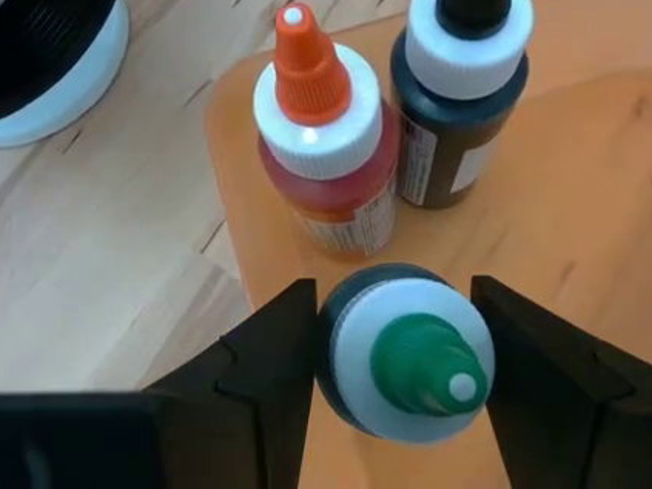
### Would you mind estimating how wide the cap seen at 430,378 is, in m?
The true width of the cap seen at 430,378 is 0.016m.

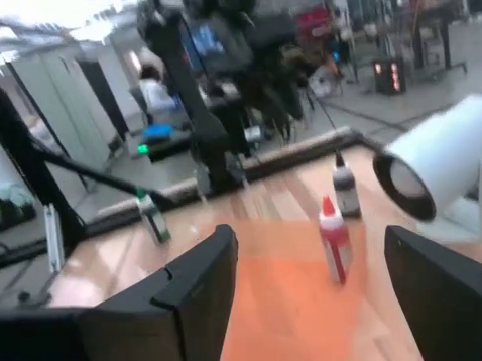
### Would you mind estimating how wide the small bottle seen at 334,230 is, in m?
The true width of the small bottle seen at 334,230 is 0.031m.

